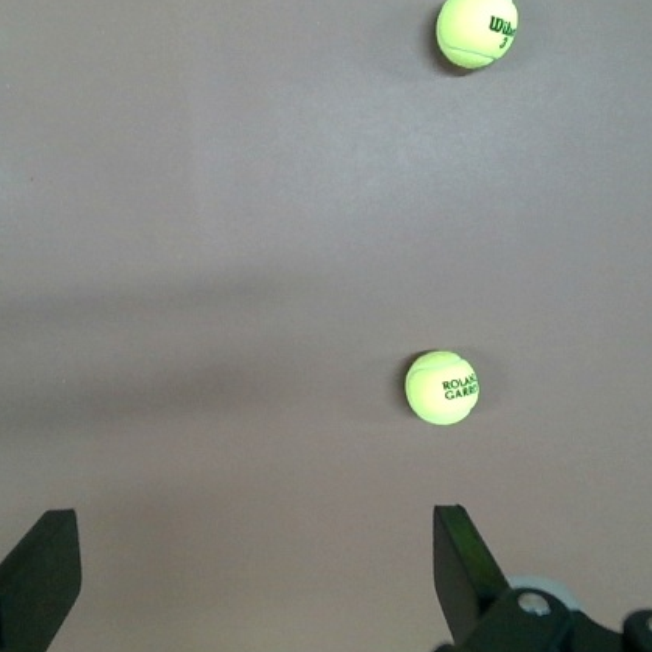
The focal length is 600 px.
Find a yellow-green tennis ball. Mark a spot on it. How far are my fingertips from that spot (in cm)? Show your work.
Where the fingertips would meet: pixel (256, 517), depth ~ 16.4 cm
Yellow-green tennis ball: pixel (476, 19), depth ~ 48.7 cm
Ahead = object depth - fingertip depth = 48.7 - 16.4 = 32.3 cm
Right of the fingertips ~ 15.8 cm
Down from the fingertips ~ -28.7 cm
Straight-line distance = sqrt(ahead**2 + right**2 + down**2) = sqrt(32.3**2 + 15.8**2 + (-28.7)**2) = 46.0 cm
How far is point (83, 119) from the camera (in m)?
0.565
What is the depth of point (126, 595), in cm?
64.3
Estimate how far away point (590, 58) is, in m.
0.548
